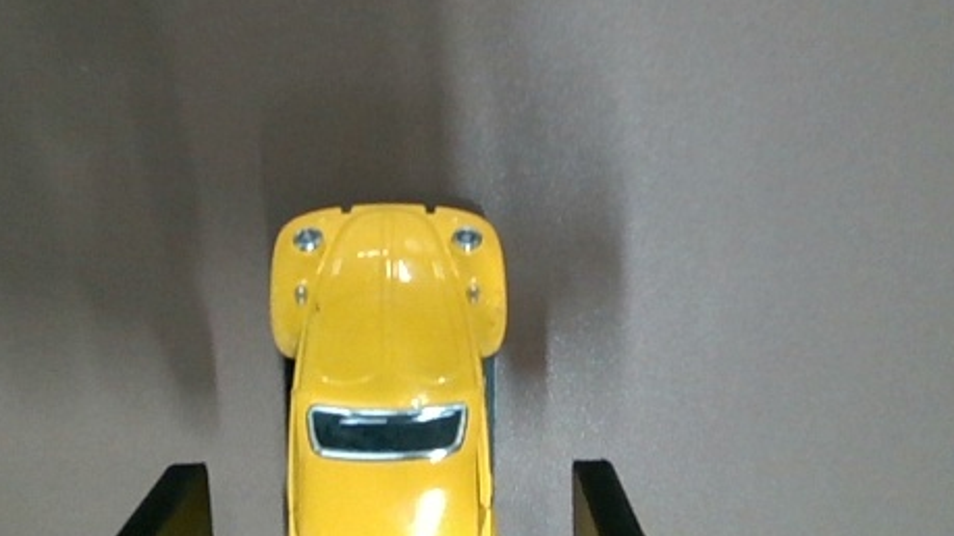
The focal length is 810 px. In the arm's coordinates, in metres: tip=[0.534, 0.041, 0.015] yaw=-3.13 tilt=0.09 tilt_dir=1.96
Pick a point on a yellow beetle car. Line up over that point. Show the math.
Yellow beetle car: at (387, 293)
Spot straight below the gripper: (392, 487)
Gap right in the image ~ 0.001 m
Gap up in the image ~ 0.046 m
Image right, in the arm's axes = (cos(yaw), sin(yaw)) = (cos(-3.13), sin(-3.13)) = (-1.000, -0.012)
Image up, in the arm's axes = (-sin(yaw), cos(yaw)) = (0.012, -1.000)
Move = gap right * image right + gap up * image up = 0.001 * (-1.000, -0.012) + 0.046 * (0.012, -1.000) = (0.000, -0.046) m
New position = tip + move = (0.534, 0.041) + (0.000, -0.046) = (0.534, -0.005) m
Distance to move = sqrt(0.000**2 + (-0.046)**2) = 0.046 m
Lined up before the move (within 0.02 m)? 0.046 >= 0.02, so no
